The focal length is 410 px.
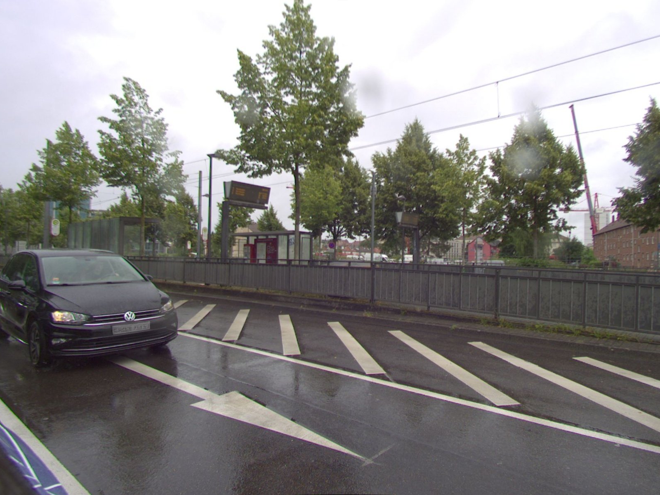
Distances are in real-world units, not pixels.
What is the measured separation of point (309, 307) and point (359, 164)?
111 ft

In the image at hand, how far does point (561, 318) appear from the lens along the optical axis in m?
6.71

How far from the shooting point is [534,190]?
26873mm

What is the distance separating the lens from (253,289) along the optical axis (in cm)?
1240

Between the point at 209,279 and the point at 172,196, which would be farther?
the point at 172,196

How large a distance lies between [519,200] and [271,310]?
23.0m

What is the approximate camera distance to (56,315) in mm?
5924

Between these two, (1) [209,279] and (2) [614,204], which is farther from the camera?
(2) [614,204]

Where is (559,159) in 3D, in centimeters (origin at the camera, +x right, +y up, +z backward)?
(1549, 579, -2714)

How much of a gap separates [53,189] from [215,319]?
52.5 ft

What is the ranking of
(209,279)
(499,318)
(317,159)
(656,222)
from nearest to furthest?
(499,318) → (317,159) → (209,279) → (656,222)

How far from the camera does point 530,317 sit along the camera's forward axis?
7065 millimetres

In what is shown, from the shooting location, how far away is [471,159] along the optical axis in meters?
19.9

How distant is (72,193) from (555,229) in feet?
109

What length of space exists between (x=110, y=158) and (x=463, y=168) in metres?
15.6

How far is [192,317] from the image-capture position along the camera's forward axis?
386 inches

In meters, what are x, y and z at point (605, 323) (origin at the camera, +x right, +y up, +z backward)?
(4.32, -1.16, -6.30)

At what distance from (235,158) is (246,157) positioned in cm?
53

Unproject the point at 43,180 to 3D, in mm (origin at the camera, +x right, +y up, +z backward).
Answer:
(-16199, 3683, -23918)

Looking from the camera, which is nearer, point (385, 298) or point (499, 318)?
point (499, 318)

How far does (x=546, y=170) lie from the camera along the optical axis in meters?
26.9

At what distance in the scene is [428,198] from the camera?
32.7 meters

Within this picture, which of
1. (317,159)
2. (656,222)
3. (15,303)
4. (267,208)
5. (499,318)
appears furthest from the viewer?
(656,222)
